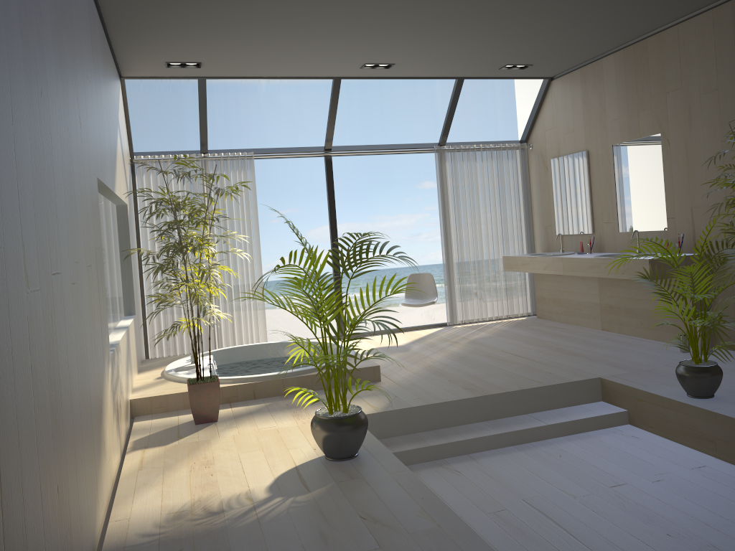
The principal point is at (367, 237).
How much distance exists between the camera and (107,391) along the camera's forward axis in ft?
10.4

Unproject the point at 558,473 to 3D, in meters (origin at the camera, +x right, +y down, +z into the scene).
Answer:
(1.06, 1.31, 3.54)

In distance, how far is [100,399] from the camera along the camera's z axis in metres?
2.93

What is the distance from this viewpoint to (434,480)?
11.7ft

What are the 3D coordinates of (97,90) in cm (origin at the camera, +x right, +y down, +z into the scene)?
(-162, -89, 382)

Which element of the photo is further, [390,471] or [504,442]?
[504,442]

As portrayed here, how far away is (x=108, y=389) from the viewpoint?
3247mm

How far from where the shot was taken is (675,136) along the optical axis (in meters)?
5.49

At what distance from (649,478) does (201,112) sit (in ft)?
16.4

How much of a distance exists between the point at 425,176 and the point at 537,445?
14002 mm

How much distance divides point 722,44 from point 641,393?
9.27ft

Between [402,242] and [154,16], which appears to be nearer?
[154,16]

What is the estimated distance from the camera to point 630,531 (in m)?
2.83

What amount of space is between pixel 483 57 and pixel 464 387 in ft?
10.6

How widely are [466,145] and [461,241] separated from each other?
112 cm

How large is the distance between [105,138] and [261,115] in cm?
1337

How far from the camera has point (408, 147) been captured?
7337 mm

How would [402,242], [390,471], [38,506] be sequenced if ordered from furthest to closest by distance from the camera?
1. [402,242]
2. [390,471]
3. [38,506]

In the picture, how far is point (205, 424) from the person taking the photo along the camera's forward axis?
4.08m

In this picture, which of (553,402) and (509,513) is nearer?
(509,513)

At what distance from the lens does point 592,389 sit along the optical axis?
14.8ft

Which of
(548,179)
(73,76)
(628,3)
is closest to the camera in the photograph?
(73,76)

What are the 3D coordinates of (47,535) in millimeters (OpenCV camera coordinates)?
(-854, 796, 1696)
